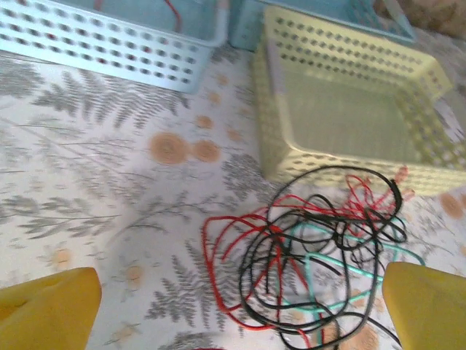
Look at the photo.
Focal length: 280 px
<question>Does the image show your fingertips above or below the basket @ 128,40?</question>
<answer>Below.</answer>
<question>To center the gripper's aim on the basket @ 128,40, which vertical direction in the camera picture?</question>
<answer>Up.</answer>
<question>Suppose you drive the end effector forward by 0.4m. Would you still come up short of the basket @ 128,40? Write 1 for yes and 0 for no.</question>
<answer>0</answer>
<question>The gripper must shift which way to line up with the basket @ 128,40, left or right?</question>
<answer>Left.</answer>
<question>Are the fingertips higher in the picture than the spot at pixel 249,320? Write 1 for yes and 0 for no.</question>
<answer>1.</answer>
